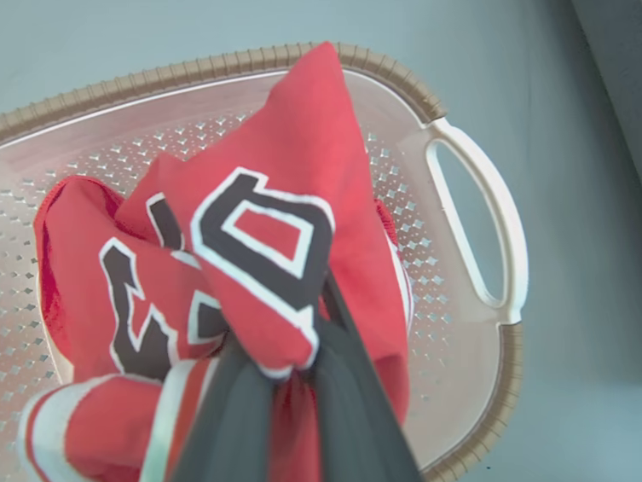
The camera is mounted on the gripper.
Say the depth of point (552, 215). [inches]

17.1in

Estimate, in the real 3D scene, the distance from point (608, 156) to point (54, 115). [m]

0.510m

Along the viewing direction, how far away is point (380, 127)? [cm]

25.3cm

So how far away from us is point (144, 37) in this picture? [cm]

36.2cm

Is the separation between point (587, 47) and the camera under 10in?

no

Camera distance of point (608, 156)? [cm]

45.4cm

